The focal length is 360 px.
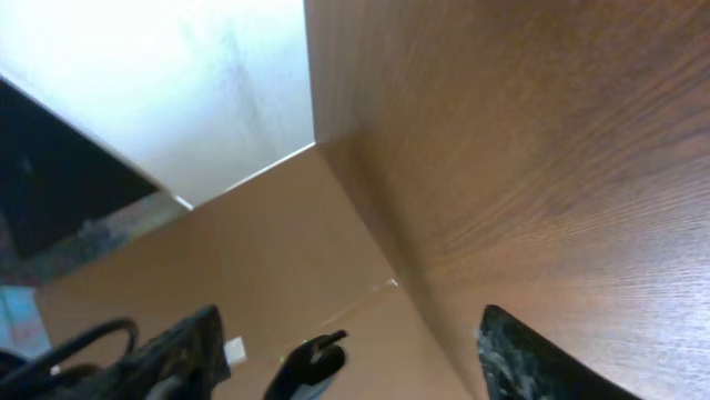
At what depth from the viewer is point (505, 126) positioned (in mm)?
277

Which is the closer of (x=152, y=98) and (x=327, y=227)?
(x=152, y=98)

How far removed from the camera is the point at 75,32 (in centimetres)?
39.8

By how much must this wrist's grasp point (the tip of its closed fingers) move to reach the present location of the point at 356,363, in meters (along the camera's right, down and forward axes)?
(0.011, 0.349, 0.739)

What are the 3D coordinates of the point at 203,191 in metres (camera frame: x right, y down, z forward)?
(-0.366, -0.017, 0.887)

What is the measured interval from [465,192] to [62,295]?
967mm

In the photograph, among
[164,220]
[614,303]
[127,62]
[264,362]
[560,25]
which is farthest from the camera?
[164,220]

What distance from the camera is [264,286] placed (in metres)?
0.877

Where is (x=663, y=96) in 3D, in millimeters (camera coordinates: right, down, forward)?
(148, -48, 169)

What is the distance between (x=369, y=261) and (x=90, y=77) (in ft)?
2.185

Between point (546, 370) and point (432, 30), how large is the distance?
0.292m

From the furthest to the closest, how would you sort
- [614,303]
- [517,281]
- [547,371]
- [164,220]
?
[164,220], [517,281], [614,303], [547,371]

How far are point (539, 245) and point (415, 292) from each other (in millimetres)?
523

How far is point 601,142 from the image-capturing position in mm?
211

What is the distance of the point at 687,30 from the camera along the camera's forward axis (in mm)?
150

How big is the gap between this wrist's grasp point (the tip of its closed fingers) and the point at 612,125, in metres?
0.194

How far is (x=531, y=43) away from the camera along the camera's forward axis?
22.0 centimetres

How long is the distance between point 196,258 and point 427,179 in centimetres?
67.0

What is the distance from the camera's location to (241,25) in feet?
1.667

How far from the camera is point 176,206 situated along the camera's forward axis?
2.971 feet

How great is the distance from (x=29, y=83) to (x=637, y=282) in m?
0.633

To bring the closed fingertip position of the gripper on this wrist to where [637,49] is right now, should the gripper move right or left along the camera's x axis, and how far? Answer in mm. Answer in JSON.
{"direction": "right", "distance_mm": 136}

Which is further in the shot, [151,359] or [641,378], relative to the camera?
[641,378]

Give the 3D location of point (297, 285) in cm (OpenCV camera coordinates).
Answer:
(-13.2, 21.1, 88.0)

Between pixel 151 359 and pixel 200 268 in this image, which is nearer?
pixel 151 359

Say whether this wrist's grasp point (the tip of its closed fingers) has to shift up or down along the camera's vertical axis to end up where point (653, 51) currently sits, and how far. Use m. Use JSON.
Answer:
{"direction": "up", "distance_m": 0.102}

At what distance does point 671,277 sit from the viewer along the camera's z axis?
213 mm
